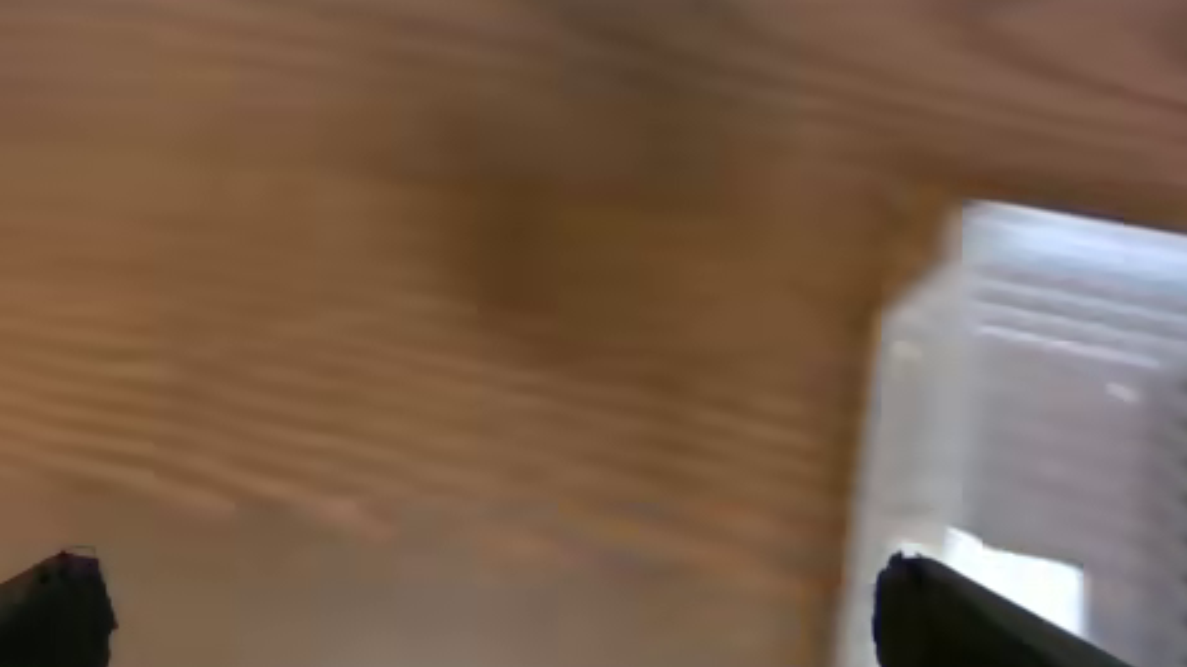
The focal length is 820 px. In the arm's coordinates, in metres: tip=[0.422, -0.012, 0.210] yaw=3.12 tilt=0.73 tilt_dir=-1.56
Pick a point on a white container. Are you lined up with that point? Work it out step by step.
White container: at (1084, 463)
Spot straight below the gripper: (500, 563)
Offset right in the image: about 0.219 m
Offset up in the image: about 0.037 m
Image right, in the arm's axes = (cos(yaw), sin(yaw)) = (cos(3.12), sin(3.12)) = (-1.000, 0.022)
Image up, in the arm's axes = (-sin(yaw), cos(yaw)) = (-0.022, -1.000)
Move = offset right * image right + offset up * image up = 0.219 * (-1.000, 0.022) + 0.037 * (-0.022, -1.000) = (-0.220, -0.032) m
Target = tip + move = (0.422, -0.012) + (-0.220, -0.032) = (0.202, -0.044) m
Distance to move = sqrt((-0.220)^2 + (-0.032)^2) = 0.222 m
Lined up (within 0.02 m)? 0.222 >= 0.02, so no
